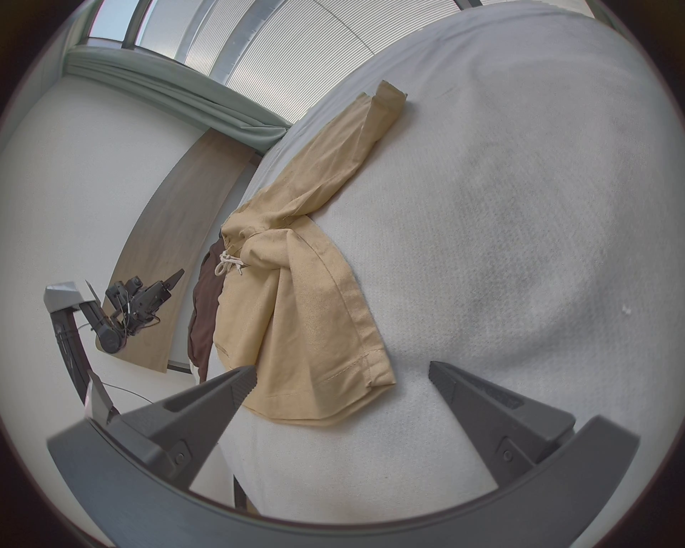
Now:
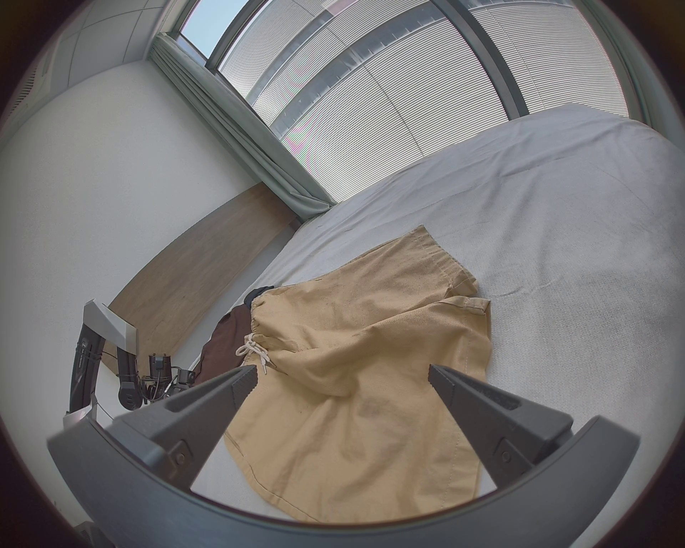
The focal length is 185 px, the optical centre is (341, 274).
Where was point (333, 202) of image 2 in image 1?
[288, 125]
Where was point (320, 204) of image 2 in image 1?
[276, 130]
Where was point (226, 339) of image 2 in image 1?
[209, 272]
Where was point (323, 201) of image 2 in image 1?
[278, 126]
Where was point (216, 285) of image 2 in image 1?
[194, 240]
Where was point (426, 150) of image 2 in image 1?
[376, 48]
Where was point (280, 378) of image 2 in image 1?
[251, 271]
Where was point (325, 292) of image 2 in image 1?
[282, 183]
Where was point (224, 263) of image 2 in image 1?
[196, 216]
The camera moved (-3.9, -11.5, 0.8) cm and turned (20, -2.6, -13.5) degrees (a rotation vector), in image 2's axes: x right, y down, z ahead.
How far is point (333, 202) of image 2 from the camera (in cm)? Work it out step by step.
In image 1: (288, 125)
Lens distortion: too large to triangulate
Estimated depth ≈ 127.2 cm
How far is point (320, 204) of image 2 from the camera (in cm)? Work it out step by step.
In image 1: (276, 130)
Lens distortion: too large to triangulate
Estimated depth ≈ 124.3 cm
